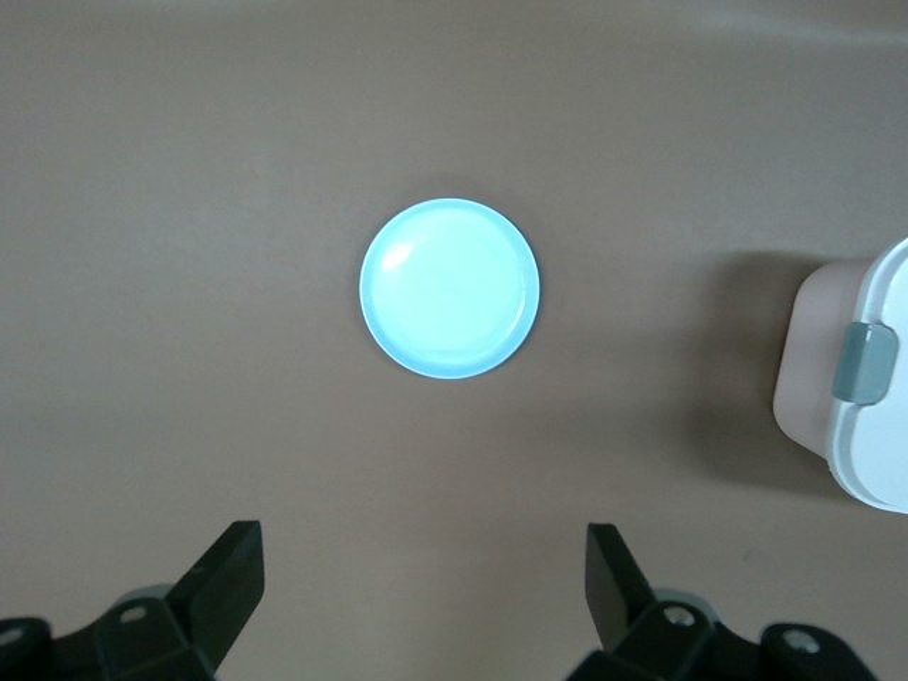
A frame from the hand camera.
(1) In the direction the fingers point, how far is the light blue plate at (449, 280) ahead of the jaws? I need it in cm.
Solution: about 42.8 cm
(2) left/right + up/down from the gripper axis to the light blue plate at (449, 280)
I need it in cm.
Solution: left by 0.1 cm and up by 9.5 cm
